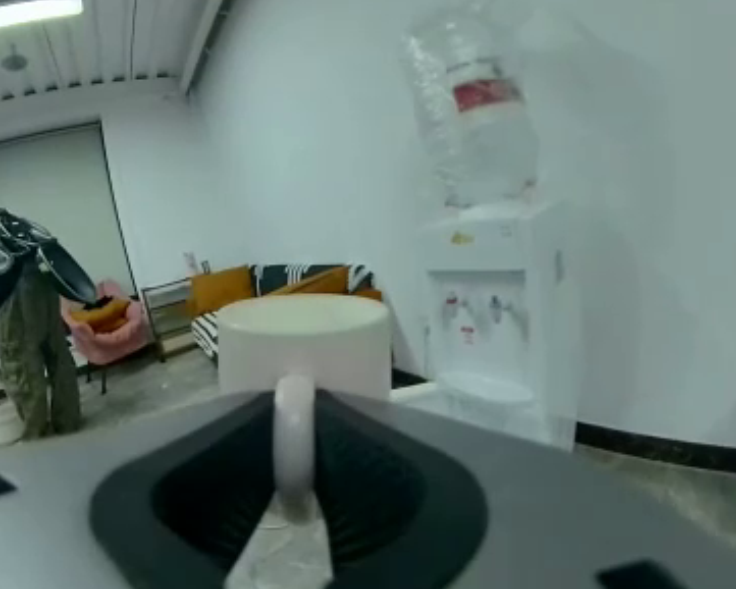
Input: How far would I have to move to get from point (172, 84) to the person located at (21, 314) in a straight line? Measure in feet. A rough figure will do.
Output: 9
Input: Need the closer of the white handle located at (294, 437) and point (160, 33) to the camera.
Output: white handle located at (294, 437)
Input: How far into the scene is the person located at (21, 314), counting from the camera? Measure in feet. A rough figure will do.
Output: 3
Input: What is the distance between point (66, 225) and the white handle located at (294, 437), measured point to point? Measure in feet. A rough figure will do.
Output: 12
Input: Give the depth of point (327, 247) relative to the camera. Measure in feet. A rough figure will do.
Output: 6
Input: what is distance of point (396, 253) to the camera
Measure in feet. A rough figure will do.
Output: 4
